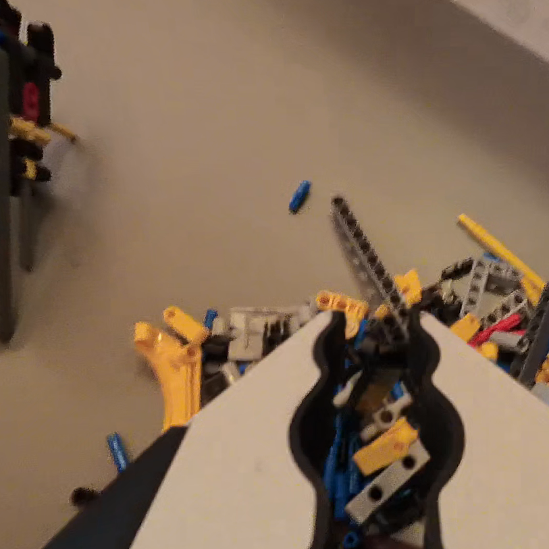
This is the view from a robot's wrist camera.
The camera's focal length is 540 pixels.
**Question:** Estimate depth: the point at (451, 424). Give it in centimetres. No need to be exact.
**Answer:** About 9 centimetres

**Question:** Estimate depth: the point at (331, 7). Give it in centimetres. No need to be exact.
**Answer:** About 34 centimetres

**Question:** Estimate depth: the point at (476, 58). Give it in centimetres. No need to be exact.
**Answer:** About 30 centimetres

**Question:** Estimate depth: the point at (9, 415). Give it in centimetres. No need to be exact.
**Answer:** About 25 centimetres

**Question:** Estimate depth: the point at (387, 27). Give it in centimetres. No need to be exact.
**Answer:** About 32 centimetres

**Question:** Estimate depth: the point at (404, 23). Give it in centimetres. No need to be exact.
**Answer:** About 32 centimetres

